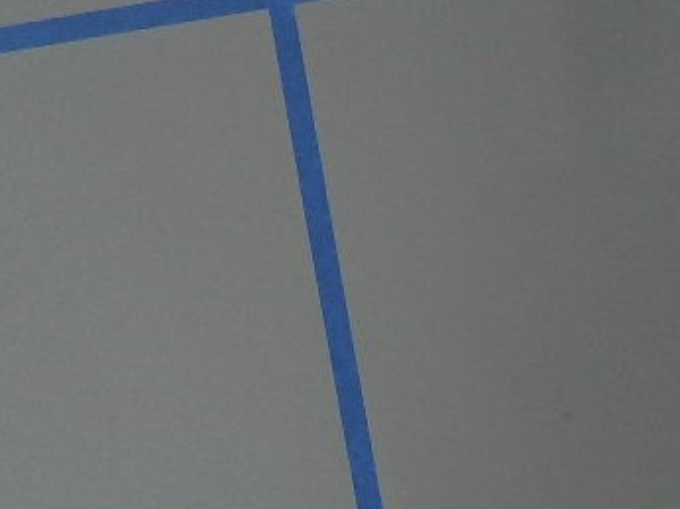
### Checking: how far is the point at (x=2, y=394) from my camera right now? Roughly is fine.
Roughly 36 cm.

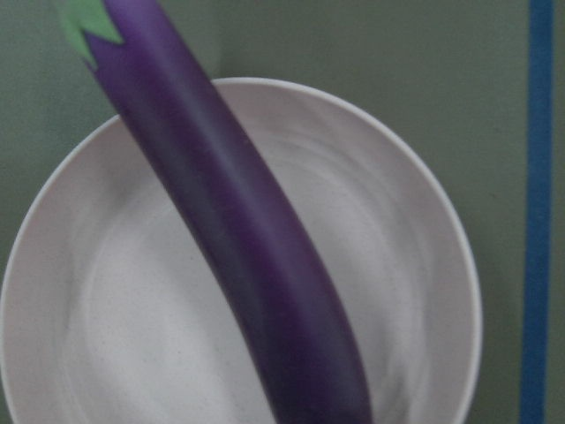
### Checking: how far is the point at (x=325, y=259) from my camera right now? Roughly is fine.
Roughly 19 cm.

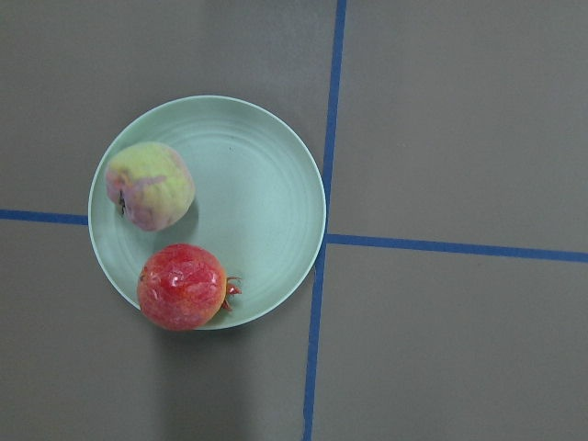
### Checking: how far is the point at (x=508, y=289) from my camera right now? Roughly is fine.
Roughly 44 cm.

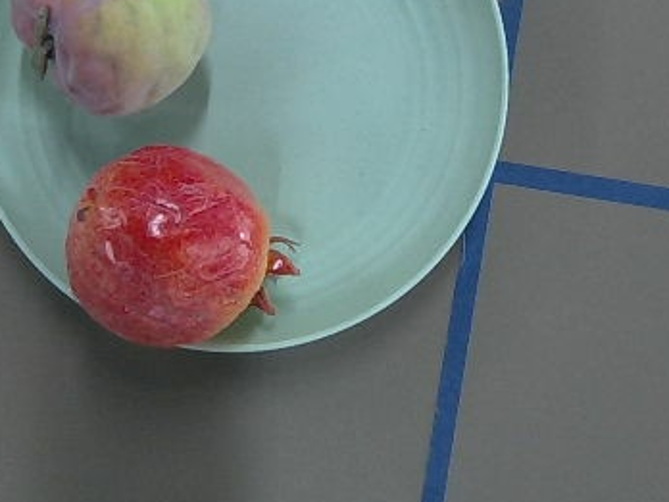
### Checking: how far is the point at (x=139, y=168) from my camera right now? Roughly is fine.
Roughly 33 cm.

